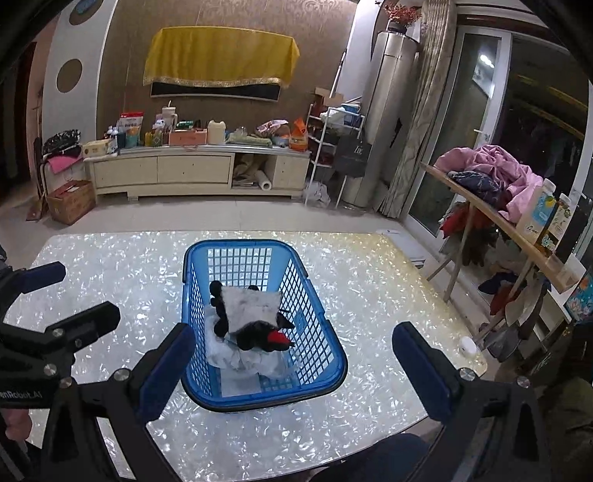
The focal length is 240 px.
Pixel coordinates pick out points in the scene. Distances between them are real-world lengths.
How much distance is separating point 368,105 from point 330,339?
1.975m

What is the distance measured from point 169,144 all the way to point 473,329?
2.345 m

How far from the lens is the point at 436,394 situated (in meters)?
0.062

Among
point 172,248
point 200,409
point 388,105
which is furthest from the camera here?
point 388,105

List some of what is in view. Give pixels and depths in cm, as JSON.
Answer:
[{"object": "white cloth", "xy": [235, 359], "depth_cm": 28.7}, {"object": "blue basket", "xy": [328, 340], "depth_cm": 26.7}, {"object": "shiny white table", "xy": [370, 286], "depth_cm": 56.5}, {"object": "black toy bird", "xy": [262, 334], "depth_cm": 27.2}]

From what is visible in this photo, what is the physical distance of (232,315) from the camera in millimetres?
294

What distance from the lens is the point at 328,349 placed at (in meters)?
0.271

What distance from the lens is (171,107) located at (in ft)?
4.417

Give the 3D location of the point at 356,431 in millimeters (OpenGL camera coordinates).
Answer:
(94, -288, -264)

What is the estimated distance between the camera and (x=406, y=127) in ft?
5.869

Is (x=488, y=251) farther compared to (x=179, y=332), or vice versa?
(x=488, y=251)

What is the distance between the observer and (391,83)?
1.483m

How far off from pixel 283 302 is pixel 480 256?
833mm

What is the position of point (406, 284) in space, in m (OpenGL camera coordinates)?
(0.308, -0.118, -0.603)

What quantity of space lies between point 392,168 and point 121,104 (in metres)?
2.428

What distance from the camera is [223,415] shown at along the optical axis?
0.842 ft

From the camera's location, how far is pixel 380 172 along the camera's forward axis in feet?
6.652

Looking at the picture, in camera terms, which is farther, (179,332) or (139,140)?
(139,140)
